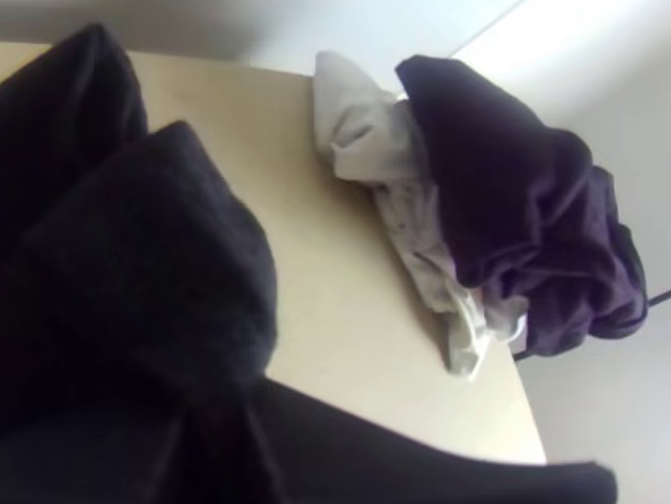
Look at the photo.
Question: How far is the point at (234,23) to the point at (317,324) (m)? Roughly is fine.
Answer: 0.38 m

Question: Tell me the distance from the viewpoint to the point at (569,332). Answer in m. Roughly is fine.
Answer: 0.50 m

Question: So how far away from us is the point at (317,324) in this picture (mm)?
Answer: 389 mm

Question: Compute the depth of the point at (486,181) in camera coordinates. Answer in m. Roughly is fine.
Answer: 0.41 m

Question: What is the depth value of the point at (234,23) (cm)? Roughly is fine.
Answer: 59 cm

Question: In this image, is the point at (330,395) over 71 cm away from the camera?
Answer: no

